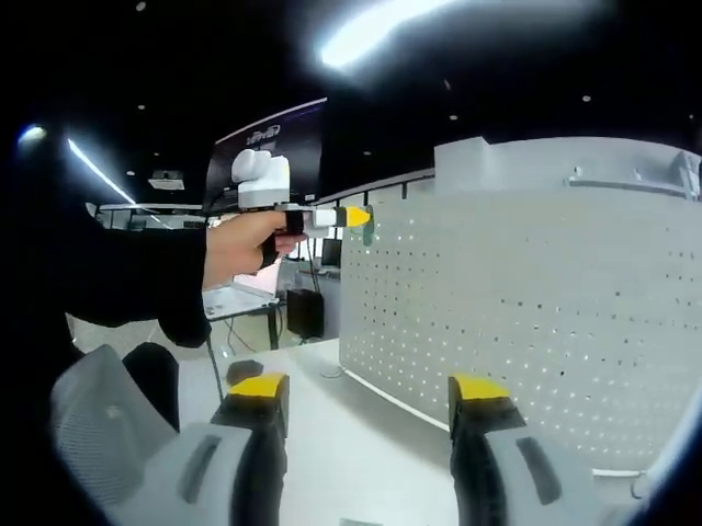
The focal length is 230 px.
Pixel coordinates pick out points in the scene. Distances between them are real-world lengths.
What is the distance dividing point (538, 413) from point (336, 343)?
1.904 feet

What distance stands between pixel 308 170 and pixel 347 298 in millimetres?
370

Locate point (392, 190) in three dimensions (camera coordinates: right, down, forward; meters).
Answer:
(0.531, -1.581, 4.428)

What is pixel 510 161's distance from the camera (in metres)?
2.140

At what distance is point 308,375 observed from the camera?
479 mm

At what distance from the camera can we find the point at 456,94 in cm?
177.8

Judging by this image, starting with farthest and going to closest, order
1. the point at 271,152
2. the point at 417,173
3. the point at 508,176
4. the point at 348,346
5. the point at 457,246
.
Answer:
the point at 417,173
the point at 508,176
the point at 271,152
the point at 348,346
the point at 457,246

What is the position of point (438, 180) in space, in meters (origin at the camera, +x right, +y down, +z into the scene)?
(0.965, -1.184, 2.822)

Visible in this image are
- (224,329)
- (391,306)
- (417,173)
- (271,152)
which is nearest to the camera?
(391,306)

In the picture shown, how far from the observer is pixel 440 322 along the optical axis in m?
0.323

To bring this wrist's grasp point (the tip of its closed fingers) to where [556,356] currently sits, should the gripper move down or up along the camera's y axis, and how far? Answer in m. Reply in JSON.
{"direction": "down", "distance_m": 0.048}

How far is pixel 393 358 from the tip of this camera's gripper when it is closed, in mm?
289

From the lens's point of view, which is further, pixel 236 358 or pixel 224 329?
pixel 224 329

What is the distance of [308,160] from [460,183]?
248.2 centimetres

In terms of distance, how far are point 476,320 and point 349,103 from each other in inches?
114.02

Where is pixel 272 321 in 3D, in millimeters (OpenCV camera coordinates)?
(-345, 195, 800)

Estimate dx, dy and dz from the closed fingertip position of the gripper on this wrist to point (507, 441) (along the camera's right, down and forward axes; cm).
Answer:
(2.7, -0.9, -8.7)

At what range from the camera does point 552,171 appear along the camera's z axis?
5.680 feet

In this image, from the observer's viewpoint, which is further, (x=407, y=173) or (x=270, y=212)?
(x=407, y=173)

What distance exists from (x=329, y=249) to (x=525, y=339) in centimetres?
286.1

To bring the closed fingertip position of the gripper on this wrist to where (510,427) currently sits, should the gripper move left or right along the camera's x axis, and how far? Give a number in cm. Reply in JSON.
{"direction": "right", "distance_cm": 3.2}

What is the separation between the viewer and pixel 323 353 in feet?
1.982

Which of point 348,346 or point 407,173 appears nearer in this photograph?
point 348,346

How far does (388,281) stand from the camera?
402mm

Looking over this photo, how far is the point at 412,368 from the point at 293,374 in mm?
282

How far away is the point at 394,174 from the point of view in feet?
13.265

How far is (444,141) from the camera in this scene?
2.704 m
